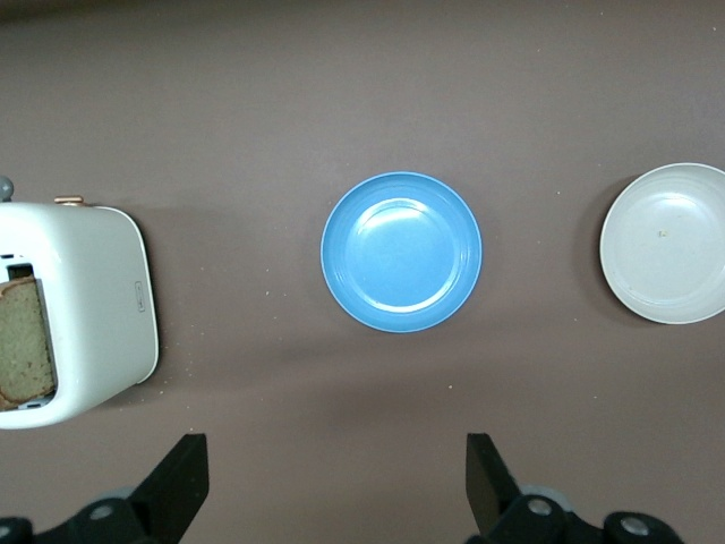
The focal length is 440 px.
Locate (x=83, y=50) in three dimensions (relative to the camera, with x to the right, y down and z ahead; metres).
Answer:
(-0.361, -0.289, 0.555)

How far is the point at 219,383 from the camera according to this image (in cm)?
58.7

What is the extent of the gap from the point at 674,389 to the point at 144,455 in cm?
71.7

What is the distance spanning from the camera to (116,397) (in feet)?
1.937

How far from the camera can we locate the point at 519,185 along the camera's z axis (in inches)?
21.94

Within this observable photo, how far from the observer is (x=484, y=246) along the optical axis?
1.853 feet

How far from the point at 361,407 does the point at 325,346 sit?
96 millimetres

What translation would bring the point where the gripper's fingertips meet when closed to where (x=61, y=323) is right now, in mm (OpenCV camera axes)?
(-283, -18, 254)

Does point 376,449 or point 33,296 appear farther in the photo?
point 376,449

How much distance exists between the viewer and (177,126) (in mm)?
560

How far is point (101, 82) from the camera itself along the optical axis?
0.557 m

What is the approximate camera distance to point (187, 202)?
1.863 feet

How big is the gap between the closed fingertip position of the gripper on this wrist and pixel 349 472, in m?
0.473

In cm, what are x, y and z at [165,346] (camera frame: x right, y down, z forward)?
(-26.8, 9.2, 58.4)

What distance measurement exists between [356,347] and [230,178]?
273mm

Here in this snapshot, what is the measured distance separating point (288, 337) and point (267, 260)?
10.5cm

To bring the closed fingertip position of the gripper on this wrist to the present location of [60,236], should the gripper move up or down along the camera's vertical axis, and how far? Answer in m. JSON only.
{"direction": "up", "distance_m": 0.102}

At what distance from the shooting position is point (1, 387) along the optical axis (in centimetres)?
36.6

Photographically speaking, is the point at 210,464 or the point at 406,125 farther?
the point at 210,464

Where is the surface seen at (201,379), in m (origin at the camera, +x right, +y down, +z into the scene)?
(-0.222, 0.137, 0.586)

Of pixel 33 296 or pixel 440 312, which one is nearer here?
pixel 33 296

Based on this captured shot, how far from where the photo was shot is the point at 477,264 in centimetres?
54.5

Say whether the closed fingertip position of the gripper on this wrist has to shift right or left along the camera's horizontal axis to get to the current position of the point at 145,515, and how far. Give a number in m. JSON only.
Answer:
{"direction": "left", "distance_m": 0.046}

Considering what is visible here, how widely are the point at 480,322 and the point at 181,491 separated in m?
0.488

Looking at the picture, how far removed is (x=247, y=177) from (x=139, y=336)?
236 millimetres
